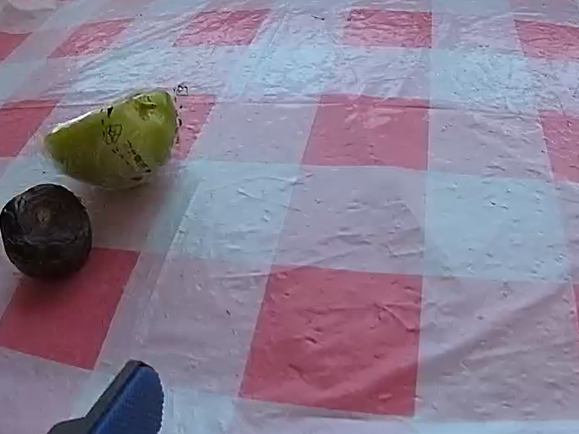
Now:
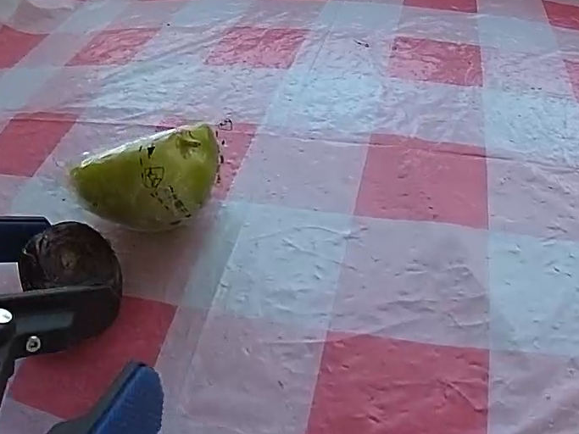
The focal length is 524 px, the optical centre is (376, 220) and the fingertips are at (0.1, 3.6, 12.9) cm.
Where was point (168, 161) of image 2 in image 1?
[126, 120]
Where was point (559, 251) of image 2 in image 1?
[497, 187]
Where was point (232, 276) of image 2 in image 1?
[189, 223]
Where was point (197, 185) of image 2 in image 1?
[155, 143]
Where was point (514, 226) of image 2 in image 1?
[454, 167]
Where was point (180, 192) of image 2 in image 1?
[139, 148]
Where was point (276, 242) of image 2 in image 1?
[230, 192]
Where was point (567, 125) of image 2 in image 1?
[512, 76]
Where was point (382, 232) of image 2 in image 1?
[326, 177]
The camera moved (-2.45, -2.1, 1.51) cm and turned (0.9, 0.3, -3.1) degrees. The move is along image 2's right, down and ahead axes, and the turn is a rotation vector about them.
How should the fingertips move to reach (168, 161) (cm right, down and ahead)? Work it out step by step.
Match in image 1: (126, 120)
Lens distortion: too large to triangulate
Depth ≈ 17.7 cm
Right of the camera ≈ -7.5 cm
Down from the camera ≈ -2.1 cm
Offset = (right, down, depth) − fingertips = (-7.5, -2.1, 17.7) − (0.1, 3.6, 12.9) = (-7.6, -5.7, 4.8) cm
Between the fingers? no
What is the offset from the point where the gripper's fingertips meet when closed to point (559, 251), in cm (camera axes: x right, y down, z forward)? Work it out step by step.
Match in image 1: (497, 187)
Lens distortion: too large to triangulate
Depth ≈ 20.8 cm
Right of the camera ≈ 7.6 cm
Down from the camera ≈ 1.3 cm
Offset = (right, down, depth) − fingertips = (7.6, 1.3, 20.8) − (0.1, 3.6, 12.9) = (7.5, -2.3, 7.9) cm
Between the fingers? no
